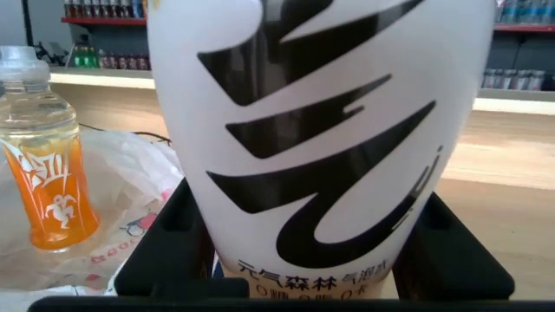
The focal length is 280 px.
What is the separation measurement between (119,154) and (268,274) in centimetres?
41.4

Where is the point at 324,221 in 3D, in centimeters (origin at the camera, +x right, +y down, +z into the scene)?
(1.0, 1.4, 6.1)

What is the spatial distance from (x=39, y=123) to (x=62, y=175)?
0.062 m

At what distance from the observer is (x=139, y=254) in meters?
0.071

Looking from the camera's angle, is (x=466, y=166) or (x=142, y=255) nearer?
(x=142, y=255)

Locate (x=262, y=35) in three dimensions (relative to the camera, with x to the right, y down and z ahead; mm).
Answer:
(-2, -18, 43)

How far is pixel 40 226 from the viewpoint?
0.312 meters

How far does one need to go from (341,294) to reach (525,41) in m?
2.202

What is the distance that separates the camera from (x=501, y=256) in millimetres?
352

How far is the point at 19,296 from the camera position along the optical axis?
0.807ft

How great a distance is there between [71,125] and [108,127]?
16.66 inches

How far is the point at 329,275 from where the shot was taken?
0.071 metres

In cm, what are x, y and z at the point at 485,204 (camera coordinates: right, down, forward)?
(34.1, 8.0, 46.0)

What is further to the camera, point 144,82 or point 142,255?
point 144,82

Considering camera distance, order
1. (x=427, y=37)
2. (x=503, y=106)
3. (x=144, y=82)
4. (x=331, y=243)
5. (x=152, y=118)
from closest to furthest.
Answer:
(x=427, y=37), (x=331, y=243), (x=503, y=106), (x=144, y=82), (x=152, y=118)

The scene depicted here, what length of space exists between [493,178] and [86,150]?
67.4 centimetres

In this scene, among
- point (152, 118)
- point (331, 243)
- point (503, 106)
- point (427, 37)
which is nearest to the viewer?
point (427, 37)

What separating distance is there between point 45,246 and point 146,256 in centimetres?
34.8

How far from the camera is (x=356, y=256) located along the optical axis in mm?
69

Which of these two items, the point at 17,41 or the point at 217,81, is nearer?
the point at 217,81

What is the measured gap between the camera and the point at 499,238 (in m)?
0.383

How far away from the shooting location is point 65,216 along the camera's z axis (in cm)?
31.8

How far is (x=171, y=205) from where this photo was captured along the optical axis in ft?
0.288
